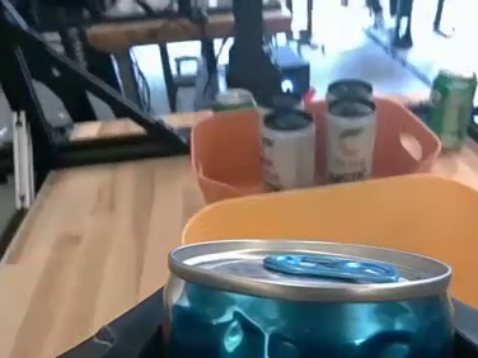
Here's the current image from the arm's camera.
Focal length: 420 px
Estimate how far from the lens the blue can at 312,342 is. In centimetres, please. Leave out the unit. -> 5.4
